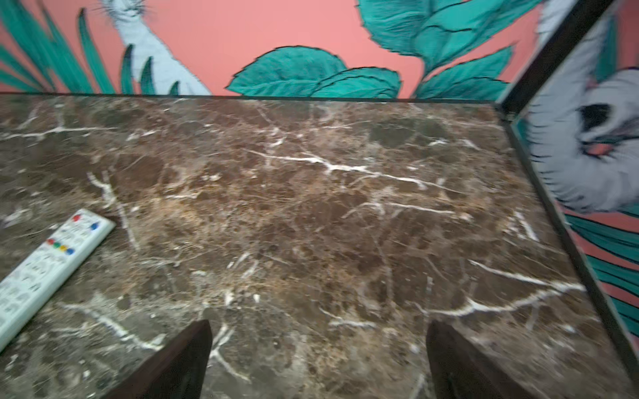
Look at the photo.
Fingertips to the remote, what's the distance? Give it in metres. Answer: 0.331 m
